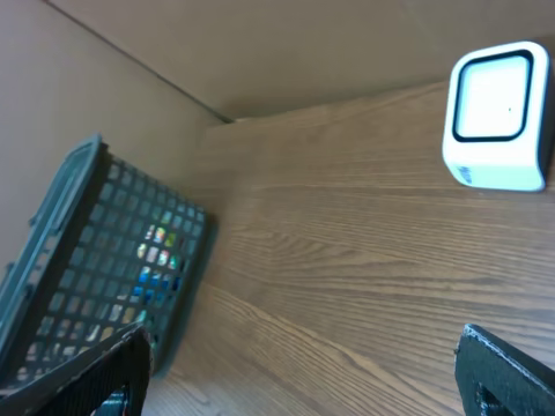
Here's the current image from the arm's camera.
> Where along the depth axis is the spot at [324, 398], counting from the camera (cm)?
about 44.4 cm
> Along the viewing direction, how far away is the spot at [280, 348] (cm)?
about 52.7 cm
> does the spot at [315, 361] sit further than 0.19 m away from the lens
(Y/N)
Y
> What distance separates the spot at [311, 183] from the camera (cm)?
about 62.1 cm
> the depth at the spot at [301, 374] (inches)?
about 19.0 in
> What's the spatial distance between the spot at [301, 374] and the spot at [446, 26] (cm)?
about 46.0 cm
